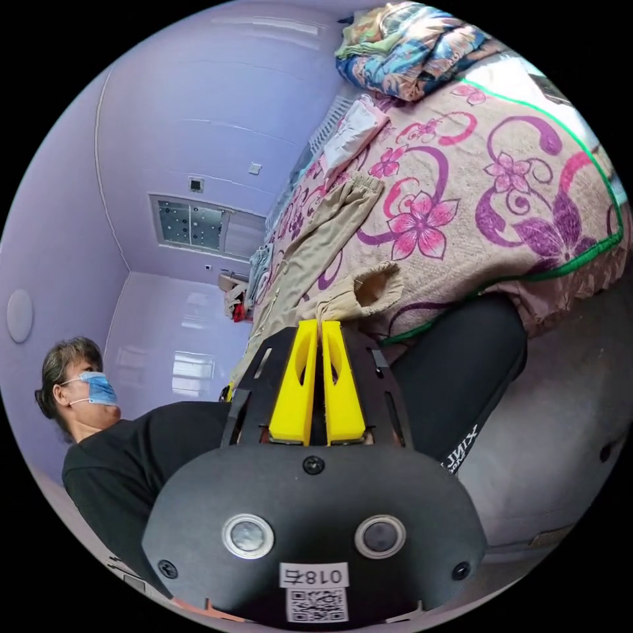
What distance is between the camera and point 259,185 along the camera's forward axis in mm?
1442

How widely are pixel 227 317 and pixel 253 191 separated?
2026 mm

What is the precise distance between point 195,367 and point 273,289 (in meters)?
2.249

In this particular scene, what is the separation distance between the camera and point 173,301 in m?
2.475

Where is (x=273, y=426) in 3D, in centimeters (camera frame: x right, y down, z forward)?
(-1.6, 3.7, 6.1)

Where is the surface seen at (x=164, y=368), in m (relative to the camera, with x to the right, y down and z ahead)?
(-2.223, 0.633, 2.090)

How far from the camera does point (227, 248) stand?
87.43 inches

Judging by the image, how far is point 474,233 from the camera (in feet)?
0.563

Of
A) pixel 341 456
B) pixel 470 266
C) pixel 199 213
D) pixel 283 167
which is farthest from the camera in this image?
pixel 199 213

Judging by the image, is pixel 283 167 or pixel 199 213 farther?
pixel 199 213

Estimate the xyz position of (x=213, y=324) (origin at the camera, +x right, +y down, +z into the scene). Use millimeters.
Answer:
(-1691, 0, 2720)

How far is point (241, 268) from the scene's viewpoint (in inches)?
100.85

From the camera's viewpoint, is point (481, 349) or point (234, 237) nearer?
point (481, 349)

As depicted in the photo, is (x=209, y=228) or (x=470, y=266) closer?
(x=470, y=266)

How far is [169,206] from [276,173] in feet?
4.216

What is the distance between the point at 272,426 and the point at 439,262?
0.273 m

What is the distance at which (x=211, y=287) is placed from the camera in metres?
2.891

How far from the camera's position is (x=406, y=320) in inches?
11.65

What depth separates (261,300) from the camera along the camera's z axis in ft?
3.896

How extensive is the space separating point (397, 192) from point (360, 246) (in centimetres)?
14.0

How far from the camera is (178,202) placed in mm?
1407

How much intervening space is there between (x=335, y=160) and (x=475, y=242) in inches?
20.86

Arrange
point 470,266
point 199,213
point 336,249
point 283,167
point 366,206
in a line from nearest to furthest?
point 470,266
point 366,206
point 336,249
point 283,167
point 199,213
